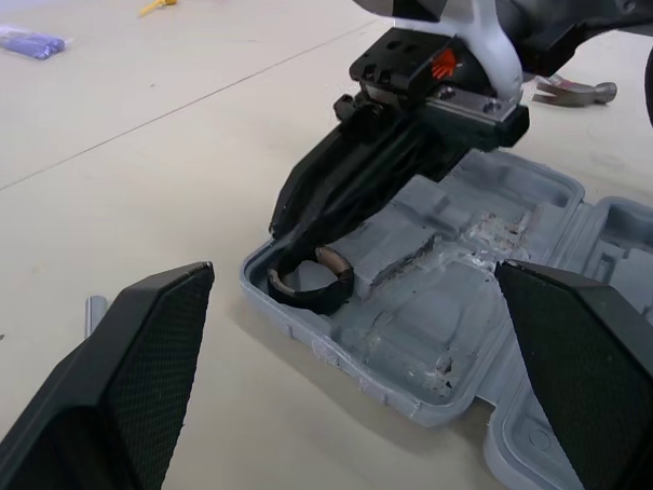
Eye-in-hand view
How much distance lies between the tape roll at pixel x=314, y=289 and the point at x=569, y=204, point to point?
16.7 centimetres

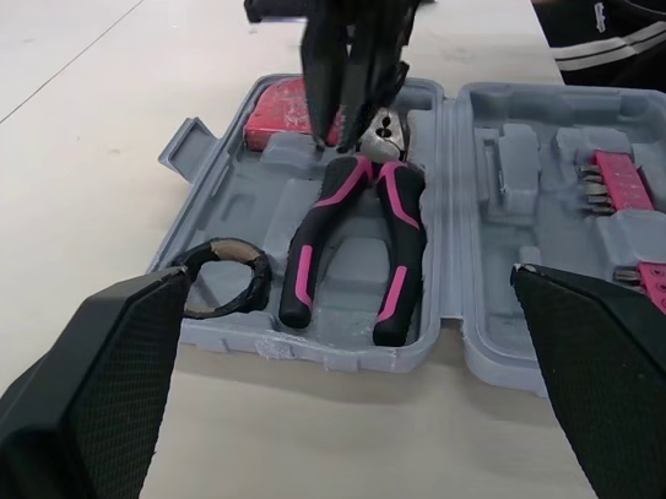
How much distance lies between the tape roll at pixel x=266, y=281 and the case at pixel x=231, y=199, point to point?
6.3 centimetres

